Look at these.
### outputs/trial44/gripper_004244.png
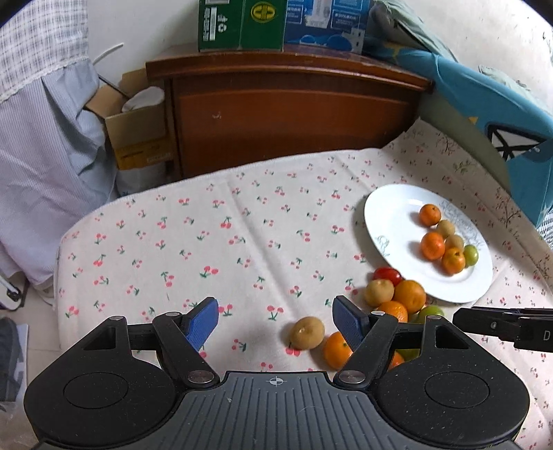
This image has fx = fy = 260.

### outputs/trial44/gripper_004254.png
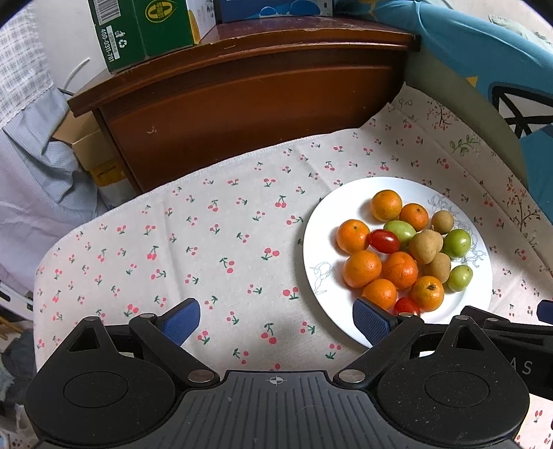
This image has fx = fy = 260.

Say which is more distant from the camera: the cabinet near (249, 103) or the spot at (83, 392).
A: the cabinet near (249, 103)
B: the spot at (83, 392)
A: the cabinet near (249, 103)
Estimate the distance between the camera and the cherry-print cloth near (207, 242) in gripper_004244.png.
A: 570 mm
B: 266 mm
B: 266 mm
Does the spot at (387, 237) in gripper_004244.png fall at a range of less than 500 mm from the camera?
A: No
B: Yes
B: Yes
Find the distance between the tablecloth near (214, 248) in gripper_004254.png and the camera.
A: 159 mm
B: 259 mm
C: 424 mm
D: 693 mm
B: 259 mm
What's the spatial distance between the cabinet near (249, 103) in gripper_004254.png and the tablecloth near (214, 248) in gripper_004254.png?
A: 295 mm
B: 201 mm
B: 201 mm
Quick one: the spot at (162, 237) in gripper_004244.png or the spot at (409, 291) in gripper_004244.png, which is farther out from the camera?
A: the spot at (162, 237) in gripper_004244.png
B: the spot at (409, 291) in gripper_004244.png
A: the spot at (162, 237) in gripper_004244.png
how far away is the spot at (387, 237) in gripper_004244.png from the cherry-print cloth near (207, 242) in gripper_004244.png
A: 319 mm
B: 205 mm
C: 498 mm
B: 205 mm
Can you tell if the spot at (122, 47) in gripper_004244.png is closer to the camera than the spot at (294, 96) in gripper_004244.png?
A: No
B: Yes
A: No
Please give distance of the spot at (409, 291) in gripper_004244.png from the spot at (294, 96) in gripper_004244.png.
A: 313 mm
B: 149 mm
A: 313 mm
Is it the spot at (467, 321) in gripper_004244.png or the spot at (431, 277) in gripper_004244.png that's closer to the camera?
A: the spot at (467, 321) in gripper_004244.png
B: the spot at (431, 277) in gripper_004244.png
A: the spot at (467, 321) in gripper_004244.png
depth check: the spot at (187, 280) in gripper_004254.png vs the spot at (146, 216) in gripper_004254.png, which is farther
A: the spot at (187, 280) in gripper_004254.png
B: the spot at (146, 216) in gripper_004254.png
B: the spot at (146, 216) in gripper_004254.png
